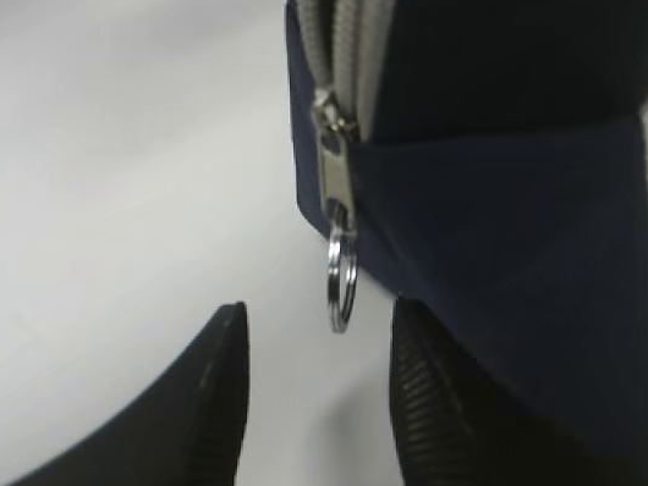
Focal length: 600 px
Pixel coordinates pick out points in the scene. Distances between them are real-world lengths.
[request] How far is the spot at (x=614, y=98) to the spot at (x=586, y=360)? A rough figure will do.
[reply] around 6cm
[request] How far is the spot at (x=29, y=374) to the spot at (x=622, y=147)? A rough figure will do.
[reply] around 19cm
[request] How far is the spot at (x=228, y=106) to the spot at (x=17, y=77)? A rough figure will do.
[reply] around 13cm
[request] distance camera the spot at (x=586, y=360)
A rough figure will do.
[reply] around 13cm
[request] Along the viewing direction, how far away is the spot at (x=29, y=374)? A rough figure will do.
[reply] around 20cm
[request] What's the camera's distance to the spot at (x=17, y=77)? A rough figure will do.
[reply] around 32cm
